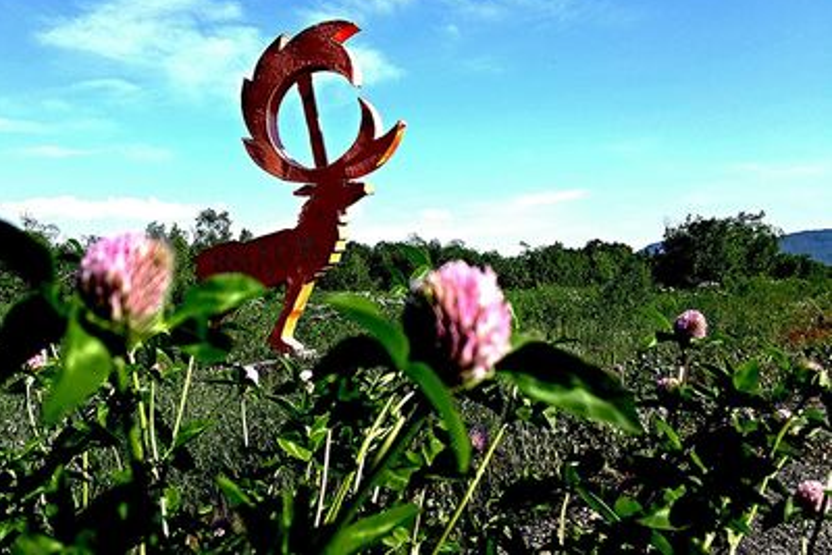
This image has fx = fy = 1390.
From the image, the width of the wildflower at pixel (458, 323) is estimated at 2.2 centimetres.
